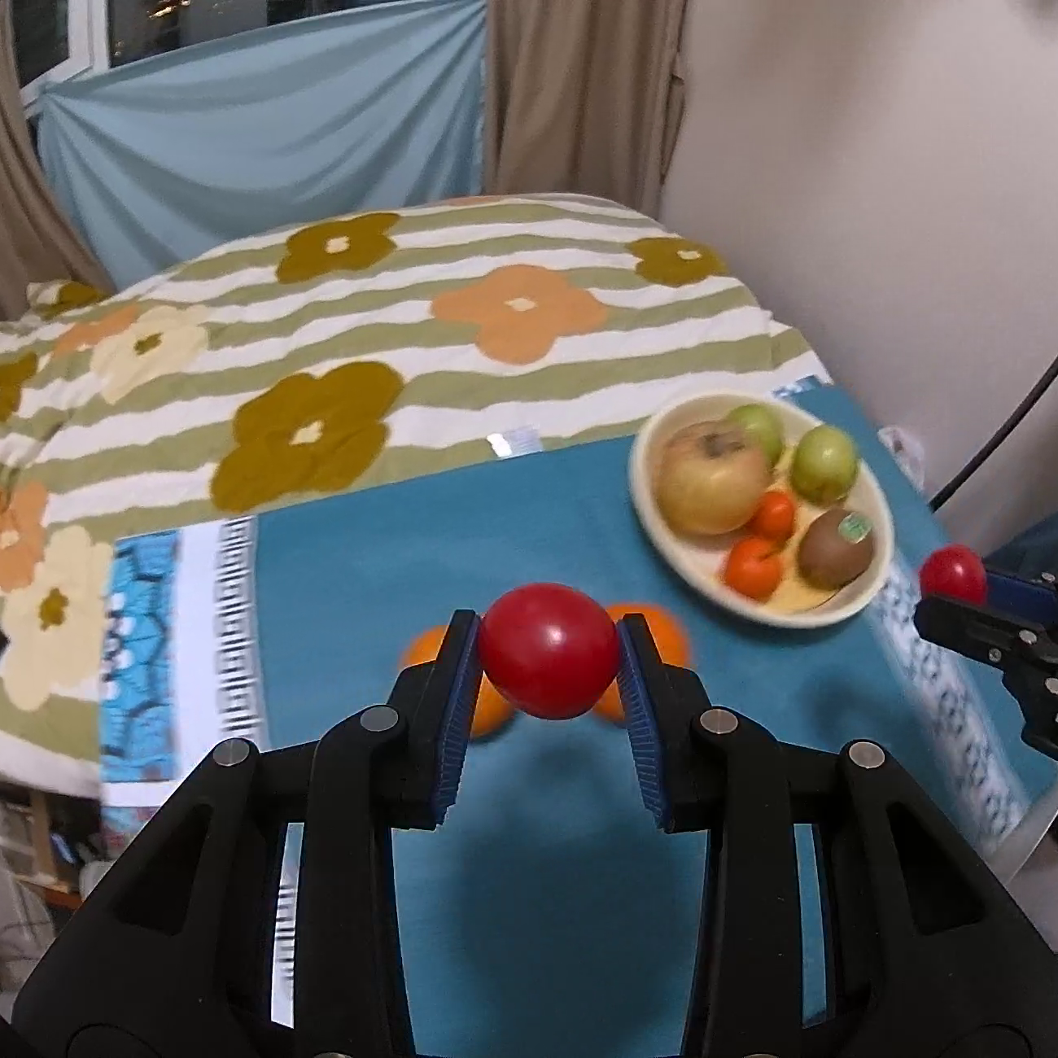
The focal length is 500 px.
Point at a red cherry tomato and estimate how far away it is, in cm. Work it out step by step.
Location: (546, 644)
Opposite edges: (490, 606), (605, 689)
Apparent size = sqrt((605 - 490)^2 + (689 - 606)^2) = 142 px
Real size: about 3.2 cm
Distance = focal length * real size / apparent size = 500 * 3.2 / 142 = 11.3 cm
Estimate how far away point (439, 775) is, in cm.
7.0
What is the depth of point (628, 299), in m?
0.85
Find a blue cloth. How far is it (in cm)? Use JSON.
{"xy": [194, 148], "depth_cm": 83.4}
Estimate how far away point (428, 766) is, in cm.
7.0
